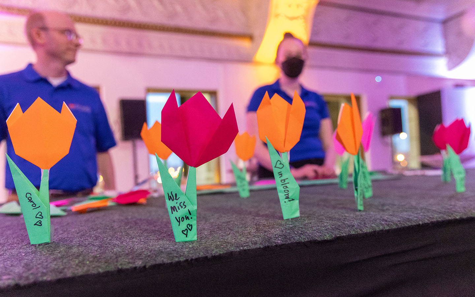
What would you say the width of the woman wearing black face mask at (314, 121) is? A rough figure will do. Reply in plain English. -> From the image, the width of the woman wearing black face mask at (314, 121) is estimated at 0.4m.
What's the camera's distance to the woman wearing black face mask at (314, 121)? A rough figure will do. Reply in plain English. -> The woman wearing black face mask at (314, 121) has a depth from the camera of 1.5m.
How far away does the eyeglasses at (66, 33) sit from the point where this was shot? A rough figure will do. Reply in plain English. -> The camera is separated from the eyeglasses at (66, 33) by 1.3m.
